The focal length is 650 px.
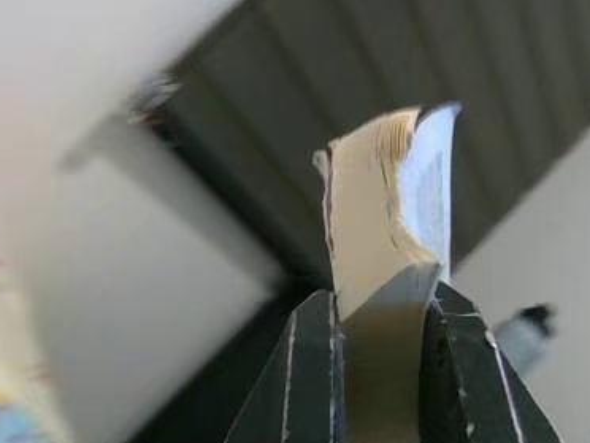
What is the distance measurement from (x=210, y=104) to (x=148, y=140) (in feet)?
0.355

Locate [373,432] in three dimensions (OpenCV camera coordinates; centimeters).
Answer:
(1.1, 3.0, 9.3)

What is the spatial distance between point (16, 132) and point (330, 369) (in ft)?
3.016

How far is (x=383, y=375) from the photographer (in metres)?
0.091

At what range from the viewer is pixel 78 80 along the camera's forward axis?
907mm

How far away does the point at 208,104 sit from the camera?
98.9cm

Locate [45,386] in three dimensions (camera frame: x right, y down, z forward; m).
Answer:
(-0.287, 0.189, 0.763)

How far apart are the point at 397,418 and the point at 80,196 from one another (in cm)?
95.7

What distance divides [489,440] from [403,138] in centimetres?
5.6

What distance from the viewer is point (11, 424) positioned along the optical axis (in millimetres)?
584

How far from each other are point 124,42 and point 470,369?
90.8 centimetres

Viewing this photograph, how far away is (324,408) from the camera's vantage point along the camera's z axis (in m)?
0.073

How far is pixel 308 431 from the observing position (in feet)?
0.234

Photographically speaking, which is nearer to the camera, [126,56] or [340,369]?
[340,369]

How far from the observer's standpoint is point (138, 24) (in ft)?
2.972

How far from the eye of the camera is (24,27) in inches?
33.56

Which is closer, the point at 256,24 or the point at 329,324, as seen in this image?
the point at 329,324

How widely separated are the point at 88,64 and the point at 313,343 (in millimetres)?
898

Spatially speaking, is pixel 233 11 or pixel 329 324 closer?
pixel 329 324

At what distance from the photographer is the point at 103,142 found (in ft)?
3.161

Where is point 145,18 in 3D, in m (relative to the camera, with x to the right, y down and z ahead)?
(-0.206, -0.279, 0.907)
